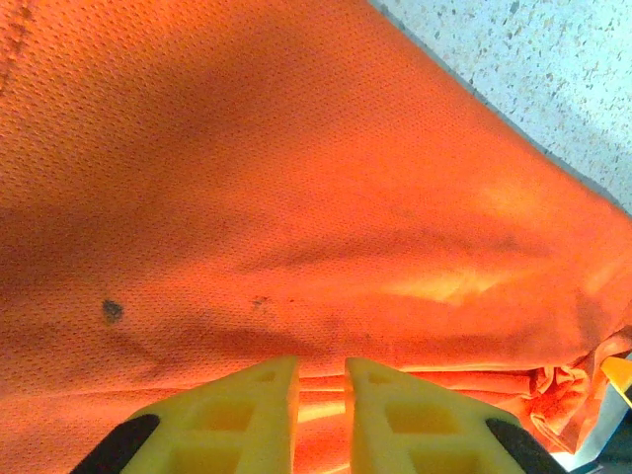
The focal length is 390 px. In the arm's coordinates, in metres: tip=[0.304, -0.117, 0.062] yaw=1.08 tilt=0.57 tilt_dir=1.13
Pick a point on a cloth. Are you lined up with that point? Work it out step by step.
Cloth: at (247, 182)
Going straight down, the gripper lands at: (249, 292)
Gap right in the image ≈ 0.003 m
Gap up in the image ≈ 0.036 m
Image right, in the arm's axes = (cos(yaw), sin(yaw)) = (cos(1.08), sin(1.08)) = (0.471, 0.882)
Image up, in the arm's axes = (-sin(yaw), cos(yaw)) = (-0.882, 0.471)
Move = gap right × image right + gap up × image up = 0.003 × (0.471, 0.882) + 0.036 × (-0.882, 0.471) = (-0.030, 0.020) m
Target = tip + move = (0.304, -0.117) + (-0.030, 0.020) = (0.274, -0.097) m
Length of the move = √((-0.030)² + 0.020²) = 0.036 m
Lined up (within 0.02 m)? 0.036 ≥ 0.02, so no
